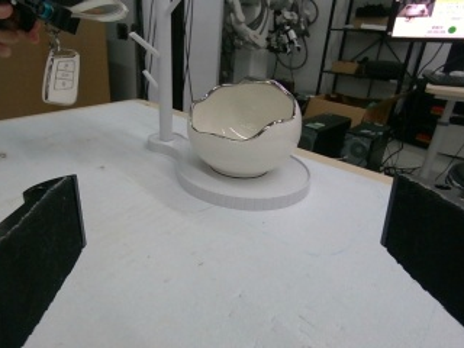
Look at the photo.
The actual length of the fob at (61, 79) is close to 6.1 cm.
